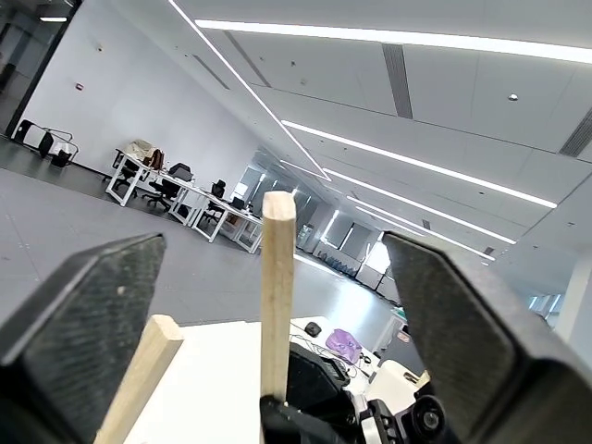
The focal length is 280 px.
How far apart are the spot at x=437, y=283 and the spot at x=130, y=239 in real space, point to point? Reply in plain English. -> 8.2 cm or so.
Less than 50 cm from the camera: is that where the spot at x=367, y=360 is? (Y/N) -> N.
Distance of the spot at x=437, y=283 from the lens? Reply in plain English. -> 6.7 cm.
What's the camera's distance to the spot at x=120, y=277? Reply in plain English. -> Looks like 6.7 cm.
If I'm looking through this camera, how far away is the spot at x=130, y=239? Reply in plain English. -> It's about 8.0 cm away.
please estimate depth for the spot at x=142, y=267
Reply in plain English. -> That's 7.7 cm.
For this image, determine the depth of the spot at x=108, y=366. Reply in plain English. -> It's about 6.1 cm away.
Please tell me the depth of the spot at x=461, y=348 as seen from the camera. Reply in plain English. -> Depth: 6.1 cm.
